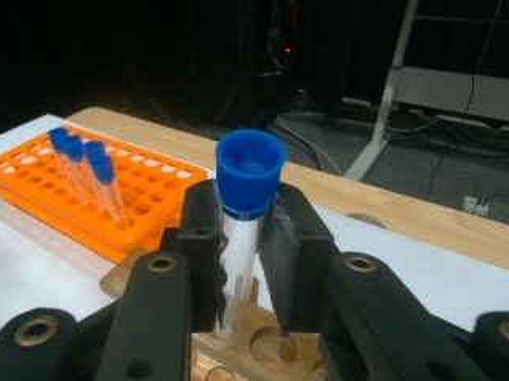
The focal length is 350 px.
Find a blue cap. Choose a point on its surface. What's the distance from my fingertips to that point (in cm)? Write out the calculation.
Where the fingertips would meet: at (233, 211), depth ≈ 11.2 cm
Blue cap: at (250, 149), depth ≈ 7.2 cm
Ahead = object depth - fingertip depth = 7.2 - 11.2 = -4.0 cm
Right of the fingertips ≈ 0.0 cm
Down from the fingertips ≈ -1.5 cm
Total distance = √(ahead² + right² + down²) = √((-4.0)² + 0.0² + (-1.5)²) = 4.3 cm
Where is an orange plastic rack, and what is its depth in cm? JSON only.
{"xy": [156, 178], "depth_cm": 36.5}
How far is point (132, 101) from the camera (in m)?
1.66
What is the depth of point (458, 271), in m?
0.30
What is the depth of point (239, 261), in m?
0.09
